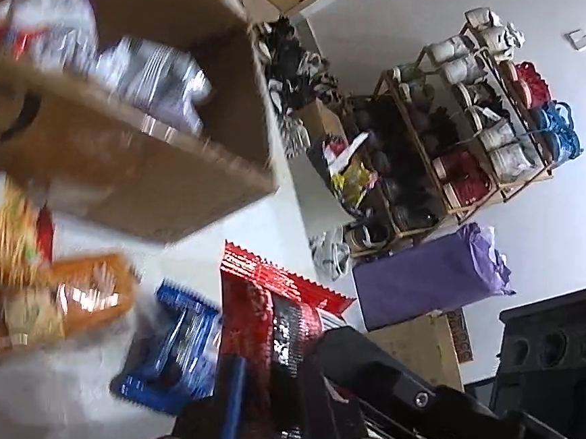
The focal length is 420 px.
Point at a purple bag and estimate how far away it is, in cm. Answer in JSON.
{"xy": [458, 270], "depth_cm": 167.2}
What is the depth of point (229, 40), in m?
0.29
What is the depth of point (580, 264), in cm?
166.5
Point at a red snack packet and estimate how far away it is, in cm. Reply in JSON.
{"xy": [270, 306], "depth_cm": 13.4}
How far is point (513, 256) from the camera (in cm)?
187.8
